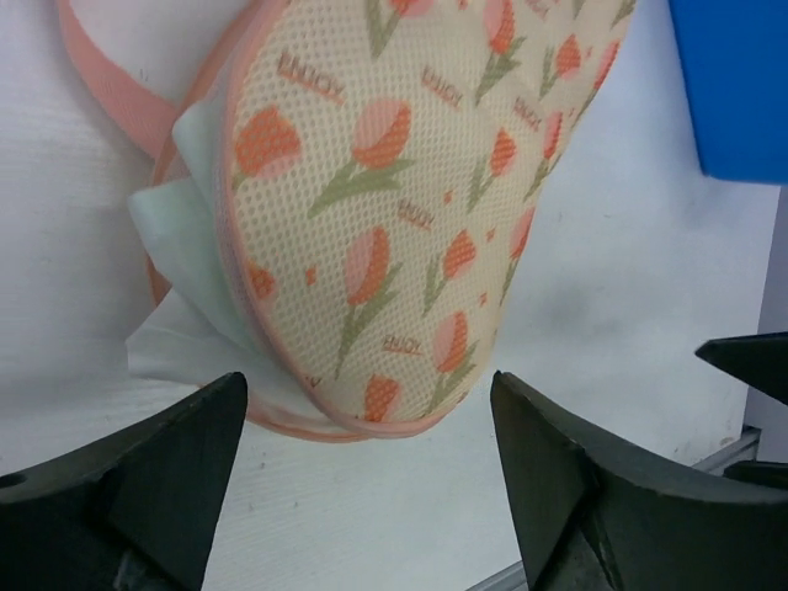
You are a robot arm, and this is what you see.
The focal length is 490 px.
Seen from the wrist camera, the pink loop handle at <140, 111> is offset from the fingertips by 8.3 centimeters left.
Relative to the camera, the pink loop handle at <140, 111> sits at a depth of 17.5 centimeters.
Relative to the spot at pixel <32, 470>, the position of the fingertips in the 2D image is higher.
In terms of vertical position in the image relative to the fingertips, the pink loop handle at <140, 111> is further up.
